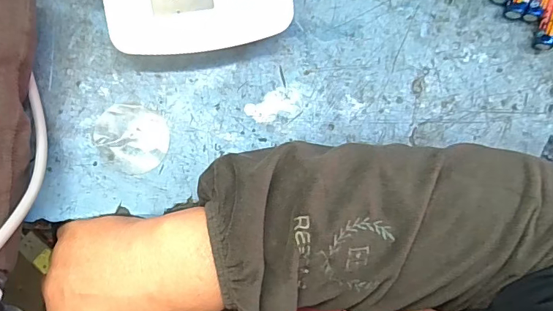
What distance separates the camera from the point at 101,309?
0.270 metres

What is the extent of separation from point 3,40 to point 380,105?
27.0 centimetres

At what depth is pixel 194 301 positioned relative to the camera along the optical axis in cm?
26.0

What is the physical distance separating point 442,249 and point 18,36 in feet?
0.945

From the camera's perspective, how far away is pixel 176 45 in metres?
0.304

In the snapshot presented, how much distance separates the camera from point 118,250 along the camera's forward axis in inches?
10.64

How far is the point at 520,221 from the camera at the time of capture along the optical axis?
0.255 m

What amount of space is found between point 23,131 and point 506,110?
1.176 feet

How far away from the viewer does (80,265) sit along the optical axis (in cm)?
27.7

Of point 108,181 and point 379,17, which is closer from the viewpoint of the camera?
point 108,181

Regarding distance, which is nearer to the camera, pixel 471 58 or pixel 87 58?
pixel 87 58

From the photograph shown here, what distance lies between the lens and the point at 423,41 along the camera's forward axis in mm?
362

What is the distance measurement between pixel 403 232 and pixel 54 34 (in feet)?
0.928

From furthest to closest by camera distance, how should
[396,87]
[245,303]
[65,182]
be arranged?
1. [396,87]
2. [65,182]
3. [245,303]

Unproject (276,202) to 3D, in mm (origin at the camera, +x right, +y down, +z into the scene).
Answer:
(-1, 28, 262)

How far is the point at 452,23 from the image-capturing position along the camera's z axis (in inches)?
14.47

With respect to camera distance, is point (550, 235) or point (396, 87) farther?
point (396, 87)

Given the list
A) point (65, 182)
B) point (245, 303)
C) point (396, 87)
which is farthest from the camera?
point (396, 87)

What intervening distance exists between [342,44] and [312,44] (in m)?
0.023

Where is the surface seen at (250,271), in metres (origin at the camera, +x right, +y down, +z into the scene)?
(-0.016, 0.066, 0.244)

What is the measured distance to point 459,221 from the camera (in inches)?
10.13

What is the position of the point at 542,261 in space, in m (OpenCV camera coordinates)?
(0.136, 0.056, 0.249)

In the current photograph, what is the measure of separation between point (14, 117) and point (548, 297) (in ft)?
1.051
